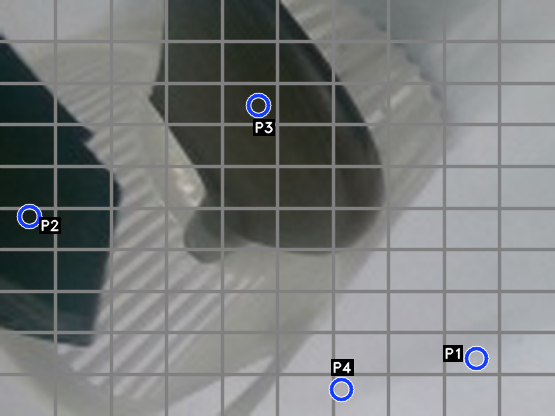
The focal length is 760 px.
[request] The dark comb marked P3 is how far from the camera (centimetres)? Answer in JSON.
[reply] {"answer_cm": 11.9}
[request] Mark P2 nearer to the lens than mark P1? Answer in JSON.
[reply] {"answer": true}
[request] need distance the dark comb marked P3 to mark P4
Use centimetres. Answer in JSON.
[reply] {"answer_cm": 22.9}
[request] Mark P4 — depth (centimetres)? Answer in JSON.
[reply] {"answer_cm": 32.5}
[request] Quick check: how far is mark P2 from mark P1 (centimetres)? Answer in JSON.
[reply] {"answer_cm": 21.2}
